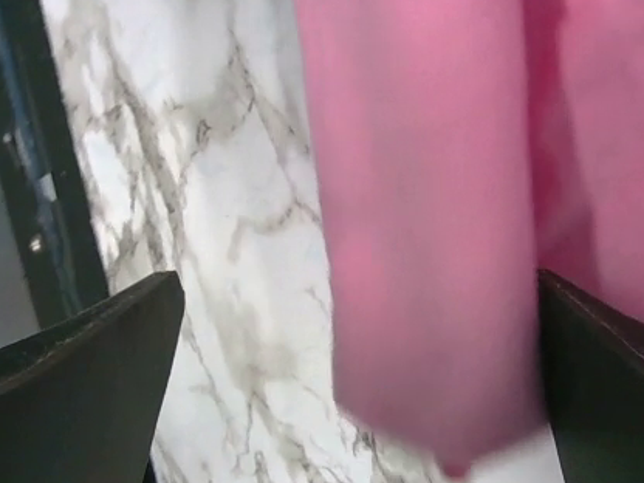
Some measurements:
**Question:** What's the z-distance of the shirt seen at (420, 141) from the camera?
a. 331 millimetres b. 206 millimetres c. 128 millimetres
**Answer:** c.

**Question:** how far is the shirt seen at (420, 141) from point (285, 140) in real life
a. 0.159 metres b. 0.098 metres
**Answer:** b.

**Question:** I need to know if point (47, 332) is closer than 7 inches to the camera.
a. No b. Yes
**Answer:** b.

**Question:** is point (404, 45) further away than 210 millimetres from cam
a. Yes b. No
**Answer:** b.

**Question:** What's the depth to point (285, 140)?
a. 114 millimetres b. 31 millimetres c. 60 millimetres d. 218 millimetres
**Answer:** d.

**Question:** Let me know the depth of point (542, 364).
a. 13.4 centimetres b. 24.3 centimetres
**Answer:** a.

